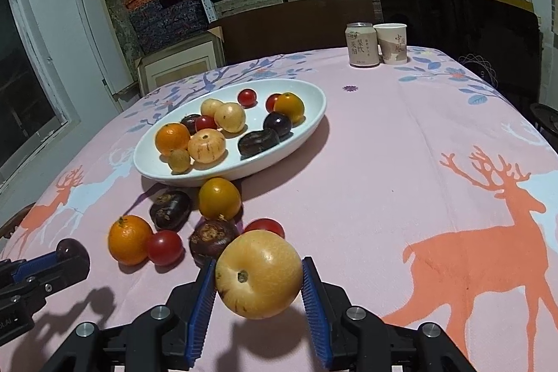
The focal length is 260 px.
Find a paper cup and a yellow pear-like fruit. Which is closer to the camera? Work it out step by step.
Paper cup: at (393, 43), depth ≈ 39.8 cm
Yellow pear-like fruit: at (259, 274), depth ≈ 10.4 cm
Comparison: 10.4 < 39.8
Answer: yellow pear-like fruit
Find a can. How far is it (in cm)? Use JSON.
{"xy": [362, 44], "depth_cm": 41.5}
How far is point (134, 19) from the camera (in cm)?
132.2
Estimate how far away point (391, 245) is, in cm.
16.7
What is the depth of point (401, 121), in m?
0.273
